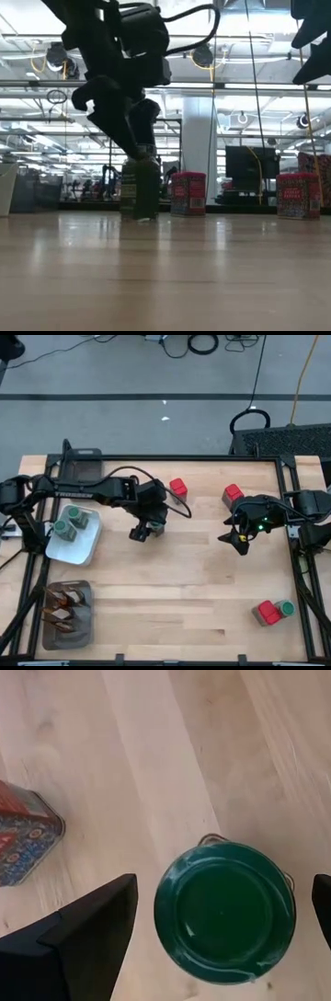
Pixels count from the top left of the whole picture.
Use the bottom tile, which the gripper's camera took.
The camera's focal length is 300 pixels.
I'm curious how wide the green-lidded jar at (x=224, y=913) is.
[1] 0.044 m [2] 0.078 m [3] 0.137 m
1
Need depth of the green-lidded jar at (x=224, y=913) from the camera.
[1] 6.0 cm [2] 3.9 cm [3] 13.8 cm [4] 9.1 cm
4
